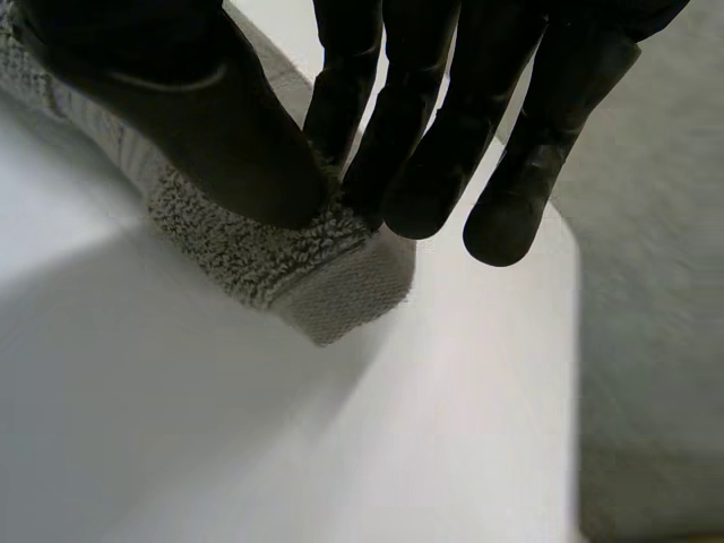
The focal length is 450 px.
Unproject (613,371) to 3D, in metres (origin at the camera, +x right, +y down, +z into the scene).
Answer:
(0.392, 0.159, 0.679)

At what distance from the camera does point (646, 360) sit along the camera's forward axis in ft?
2.129

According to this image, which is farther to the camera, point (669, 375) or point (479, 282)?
point (669, 375)

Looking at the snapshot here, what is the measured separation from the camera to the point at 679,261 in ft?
1.887

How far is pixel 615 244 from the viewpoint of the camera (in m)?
0.602

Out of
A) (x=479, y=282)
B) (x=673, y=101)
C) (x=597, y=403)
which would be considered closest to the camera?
(x=479, y=282)

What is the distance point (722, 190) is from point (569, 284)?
21.6cm

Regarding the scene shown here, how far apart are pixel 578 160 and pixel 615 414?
1.369 ft

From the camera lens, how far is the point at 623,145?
548 mm

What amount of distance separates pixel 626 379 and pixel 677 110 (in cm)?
39.2

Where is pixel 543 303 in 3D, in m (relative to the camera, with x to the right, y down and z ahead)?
(0.189, 0.037, 0.452)

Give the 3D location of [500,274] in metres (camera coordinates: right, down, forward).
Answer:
(0.127, 0.006, 0.398)

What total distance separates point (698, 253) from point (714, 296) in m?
0.065

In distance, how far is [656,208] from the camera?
56.2 centimetres

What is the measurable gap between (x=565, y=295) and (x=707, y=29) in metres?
0.318

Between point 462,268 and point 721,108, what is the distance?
15.47 inches

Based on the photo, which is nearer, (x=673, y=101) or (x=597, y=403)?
(x=673, y=101)

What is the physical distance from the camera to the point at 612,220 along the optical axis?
0.590 meters

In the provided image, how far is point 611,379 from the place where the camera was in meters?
0.686

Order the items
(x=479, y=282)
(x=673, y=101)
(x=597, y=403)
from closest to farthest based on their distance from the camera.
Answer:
1. (x=479, y=282)
2. (x=673, y=101)
3. (x=597, y=403)

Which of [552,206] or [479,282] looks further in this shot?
[552,206]

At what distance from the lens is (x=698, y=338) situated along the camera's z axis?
60.6cm

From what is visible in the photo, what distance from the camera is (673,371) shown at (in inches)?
25.19
